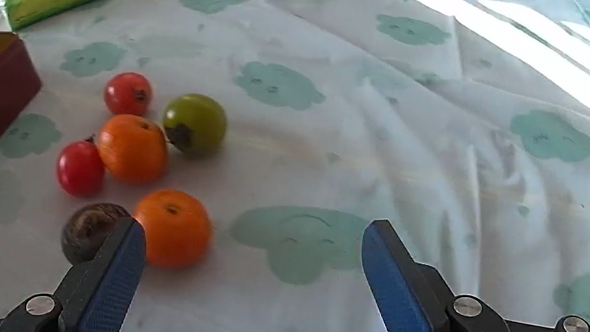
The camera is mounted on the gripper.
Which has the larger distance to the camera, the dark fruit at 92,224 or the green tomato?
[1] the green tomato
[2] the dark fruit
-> [1]
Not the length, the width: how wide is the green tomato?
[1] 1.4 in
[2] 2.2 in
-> [1]
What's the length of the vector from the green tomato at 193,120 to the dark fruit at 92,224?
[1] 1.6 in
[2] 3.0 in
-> [2]
